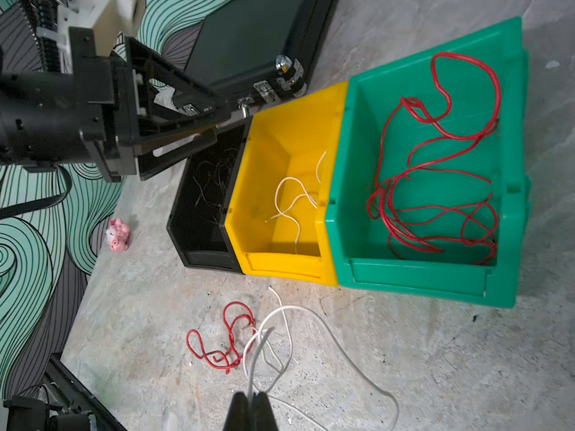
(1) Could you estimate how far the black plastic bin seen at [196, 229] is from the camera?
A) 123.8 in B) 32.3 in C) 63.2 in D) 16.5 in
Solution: D
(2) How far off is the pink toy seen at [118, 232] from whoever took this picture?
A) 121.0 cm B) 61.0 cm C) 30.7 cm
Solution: B
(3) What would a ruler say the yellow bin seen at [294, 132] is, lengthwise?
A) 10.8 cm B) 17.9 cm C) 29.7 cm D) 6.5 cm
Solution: B
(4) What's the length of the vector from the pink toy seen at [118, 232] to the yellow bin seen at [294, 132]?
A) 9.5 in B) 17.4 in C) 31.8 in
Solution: B
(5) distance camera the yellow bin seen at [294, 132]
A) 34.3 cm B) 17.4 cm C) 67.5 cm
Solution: A
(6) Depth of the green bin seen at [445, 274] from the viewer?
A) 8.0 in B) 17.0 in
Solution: A
